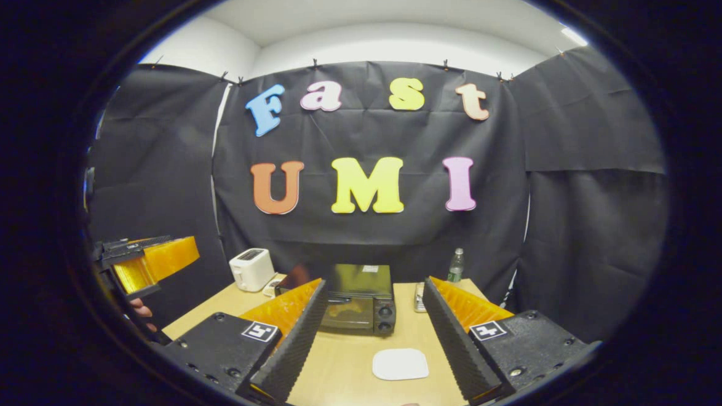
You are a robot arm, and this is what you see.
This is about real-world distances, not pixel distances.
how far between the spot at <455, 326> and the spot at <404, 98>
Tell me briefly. Straight line: 1.097 m.
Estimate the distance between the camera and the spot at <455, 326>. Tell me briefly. About 0.070 m from the camera.
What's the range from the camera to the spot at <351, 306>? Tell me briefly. It's about 0.471 m away.
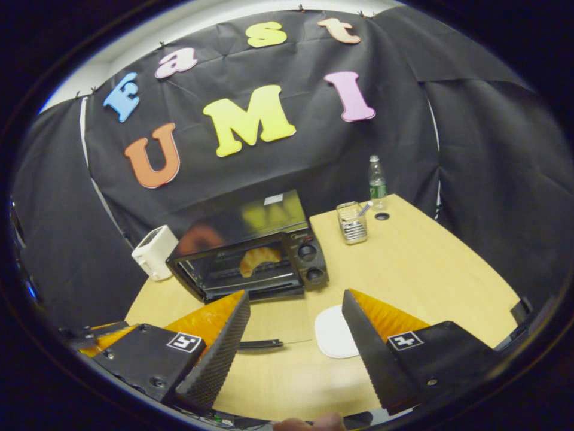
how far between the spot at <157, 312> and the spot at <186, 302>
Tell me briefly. Straight line: 0.139 m.
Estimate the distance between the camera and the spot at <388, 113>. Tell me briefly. About 0.677 m from the camera.
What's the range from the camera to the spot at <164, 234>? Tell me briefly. It's about 0.656 m away.
